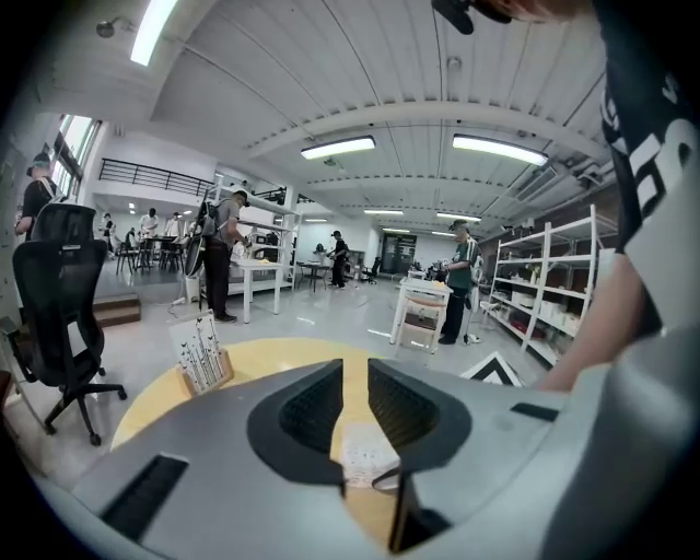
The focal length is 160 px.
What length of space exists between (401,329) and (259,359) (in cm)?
152.2

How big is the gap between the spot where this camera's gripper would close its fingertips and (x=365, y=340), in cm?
203.8

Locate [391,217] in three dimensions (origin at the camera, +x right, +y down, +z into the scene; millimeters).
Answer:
(1202, -1943, 4886)

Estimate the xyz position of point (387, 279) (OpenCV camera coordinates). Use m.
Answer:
(1.100, 0.001, 5.059)

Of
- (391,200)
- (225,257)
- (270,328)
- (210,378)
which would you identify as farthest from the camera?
(391,200)

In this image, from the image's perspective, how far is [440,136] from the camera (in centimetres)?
175.1

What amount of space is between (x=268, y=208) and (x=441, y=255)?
4.843 meters

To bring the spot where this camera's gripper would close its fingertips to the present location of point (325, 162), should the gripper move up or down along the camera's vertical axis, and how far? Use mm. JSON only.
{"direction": "up", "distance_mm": 1997}

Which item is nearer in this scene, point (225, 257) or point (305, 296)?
point (225, 257)

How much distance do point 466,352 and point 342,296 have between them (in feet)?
8.872

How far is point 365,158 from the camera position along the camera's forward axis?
2.689 meters

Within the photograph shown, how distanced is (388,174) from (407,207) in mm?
1759

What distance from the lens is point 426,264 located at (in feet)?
15.864

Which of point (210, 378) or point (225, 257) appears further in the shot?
point (225, 257)

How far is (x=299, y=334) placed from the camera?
190.5cm

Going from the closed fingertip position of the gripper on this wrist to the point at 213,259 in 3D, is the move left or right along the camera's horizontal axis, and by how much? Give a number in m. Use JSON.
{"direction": "left", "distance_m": 1.554}

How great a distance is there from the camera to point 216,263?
154.5 centimetres

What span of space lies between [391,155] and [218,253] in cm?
306.0

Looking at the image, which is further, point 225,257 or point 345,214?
point 345,214

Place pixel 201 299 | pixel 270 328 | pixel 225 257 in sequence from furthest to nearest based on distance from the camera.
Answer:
1. pixel 201 299
2. pixel 270 328
3. pixel 225 257

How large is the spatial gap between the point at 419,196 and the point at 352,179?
1.803 meters

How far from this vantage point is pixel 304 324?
86.31 inches

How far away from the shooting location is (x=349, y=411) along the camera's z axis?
0.252 meters

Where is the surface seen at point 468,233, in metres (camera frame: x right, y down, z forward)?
(1.533, -0.607, 1.877)

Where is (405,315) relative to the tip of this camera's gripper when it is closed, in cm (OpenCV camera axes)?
(53.8, 32.1, 153.0)

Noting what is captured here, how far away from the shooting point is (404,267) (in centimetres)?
494.9

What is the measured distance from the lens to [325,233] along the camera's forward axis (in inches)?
190.56
